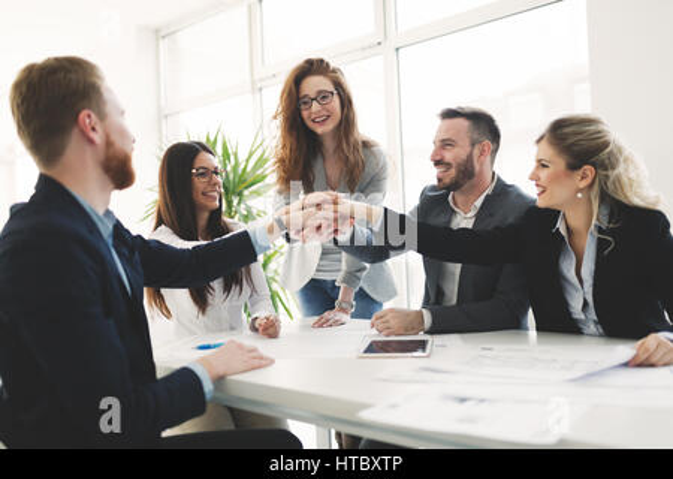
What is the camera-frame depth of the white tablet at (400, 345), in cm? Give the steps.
Edges: (362, 348), (431, 347)
Real size parallel to the image plane ≈ 18.0 cm
Apparent size = √((431 − 362)² + (348 − 347)²) = 69 px
Focal length ≈ 520 px
Depth = focal length × real size ÷ apparent size = 520 × 18.0 ÷ 69 = 135.7 cm
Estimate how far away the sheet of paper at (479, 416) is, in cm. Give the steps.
Edges: (362, 410), (571, 421)
Real size parallel to the image plane ≈ 33.5 cm
Apparent size = √((571 − 362)² + (421 − 410)²) = 209 px
Depth = focal length × real size ÷ apparent size = 520 × 33.5 ÷ 209 = 83.3 cm
